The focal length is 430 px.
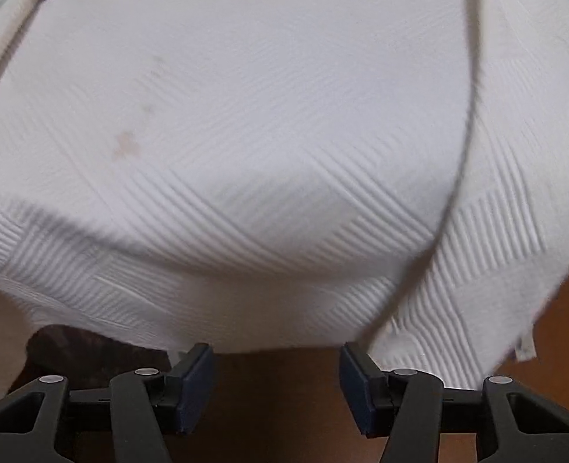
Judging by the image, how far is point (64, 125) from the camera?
22.5cm

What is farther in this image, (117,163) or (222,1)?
(222,1)

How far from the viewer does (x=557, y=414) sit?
0.222 ft

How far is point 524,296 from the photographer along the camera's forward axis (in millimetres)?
227

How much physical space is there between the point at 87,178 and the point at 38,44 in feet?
0.57

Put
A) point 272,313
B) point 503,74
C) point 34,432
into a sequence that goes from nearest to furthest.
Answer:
point 34,432 → point 503,74 → point 272,313

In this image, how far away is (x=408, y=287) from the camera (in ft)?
0.80

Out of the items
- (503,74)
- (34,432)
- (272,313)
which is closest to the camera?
(34,432)

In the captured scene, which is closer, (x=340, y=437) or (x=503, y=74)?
(x=503, y=74)

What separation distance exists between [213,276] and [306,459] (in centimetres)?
73.3

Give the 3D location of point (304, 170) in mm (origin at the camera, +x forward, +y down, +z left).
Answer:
(199, -28, -9)

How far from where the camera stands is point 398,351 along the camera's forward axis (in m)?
0.25

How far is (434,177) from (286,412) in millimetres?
778

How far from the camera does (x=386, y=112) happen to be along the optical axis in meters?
0.21

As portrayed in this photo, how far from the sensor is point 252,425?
857mm

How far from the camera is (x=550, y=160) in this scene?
0.611 ft

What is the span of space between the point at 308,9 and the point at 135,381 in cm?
25.0

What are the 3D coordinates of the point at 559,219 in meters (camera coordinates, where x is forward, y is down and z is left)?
(0.196, -0.007, -0.144)

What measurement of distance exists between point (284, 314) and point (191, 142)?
0.11m

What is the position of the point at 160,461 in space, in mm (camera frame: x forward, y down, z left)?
(60, 36, 20)

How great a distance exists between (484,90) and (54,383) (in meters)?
0.21

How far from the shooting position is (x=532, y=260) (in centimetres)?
21.0

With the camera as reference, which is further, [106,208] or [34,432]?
[106,208]
